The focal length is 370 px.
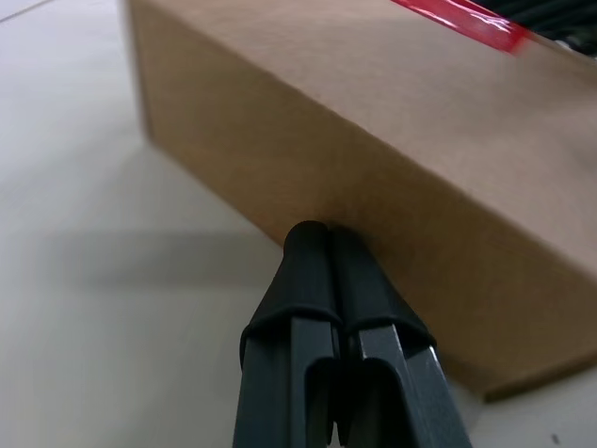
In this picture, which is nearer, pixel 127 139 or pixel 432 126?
pixel 432 126

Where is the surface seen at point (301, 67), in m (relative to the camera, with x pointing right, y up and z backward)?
(0.001, 0.038, -0.089)

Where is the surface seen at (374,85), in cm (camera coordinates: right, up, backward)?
(1.9, 3.5, -9.2)

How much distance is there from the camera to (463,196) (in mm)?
72

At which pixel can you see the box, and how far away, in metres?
(373, 149), 0.078 metres

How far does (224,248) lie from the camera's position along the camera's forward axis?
117 mm

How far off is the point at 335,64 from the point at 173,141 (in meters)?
0.068

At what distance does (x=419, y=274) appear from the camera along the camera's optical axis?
0.088 meters

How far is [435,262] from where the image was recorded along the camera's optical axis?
0.273ft

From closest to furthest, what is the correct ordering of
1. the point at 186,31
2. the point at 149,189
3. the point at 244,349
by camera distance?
the point at 244,349
the point at 186,31
the point at 149,189

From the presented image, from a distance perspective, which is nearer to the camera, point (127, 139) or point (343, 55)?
point (343, 55)

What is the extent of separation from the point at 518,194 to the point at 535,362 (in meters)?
0.047

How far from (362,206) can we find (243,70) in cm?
4.3

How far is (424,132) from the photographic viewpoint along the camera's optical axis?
8.2 centimetres

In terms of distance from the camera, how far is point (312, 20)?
112mm

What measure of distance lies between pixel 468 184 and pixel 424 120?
0.069ft

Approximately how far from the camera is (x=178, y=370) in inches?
3.81

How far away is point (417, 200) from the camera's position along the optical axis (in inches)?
3.05

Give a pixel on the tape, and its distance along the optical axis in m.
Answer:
[463, 18], 0.144 m
